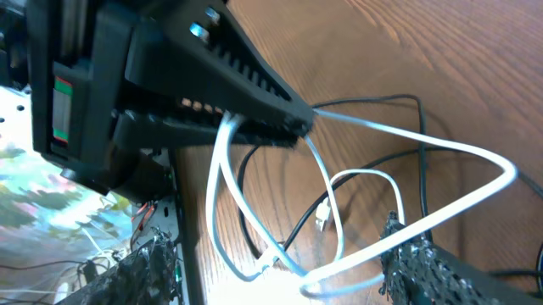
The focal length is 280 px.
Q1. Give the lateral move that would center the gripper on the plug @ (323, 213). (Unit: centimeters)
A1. Right: 6.0 centimeters.

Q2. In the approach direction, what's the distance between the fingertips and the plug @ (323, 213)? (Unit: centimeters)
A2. 18.2 centimeters.

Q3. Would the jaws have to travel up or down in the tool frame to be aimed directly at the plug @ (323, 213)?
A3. Down.

